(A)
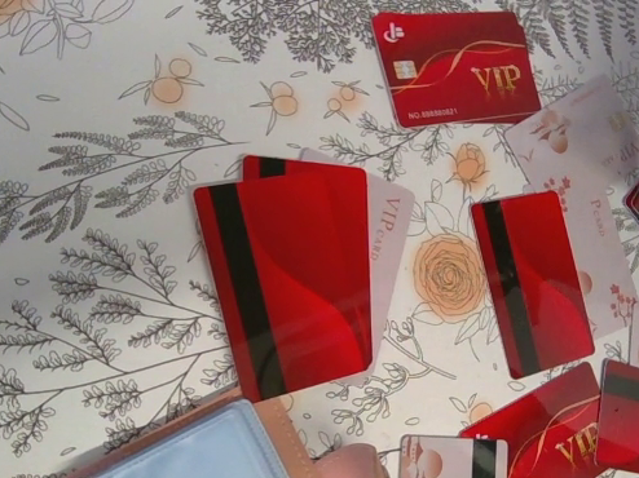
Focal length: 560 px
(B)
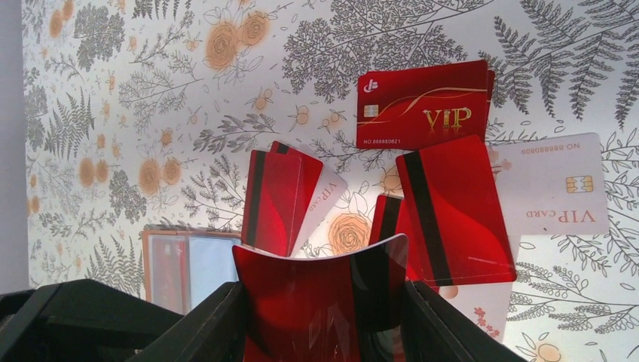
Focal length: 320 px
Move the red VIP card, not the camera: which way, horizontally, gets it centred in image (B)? left
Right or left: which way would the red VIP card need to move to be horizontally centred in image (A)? left
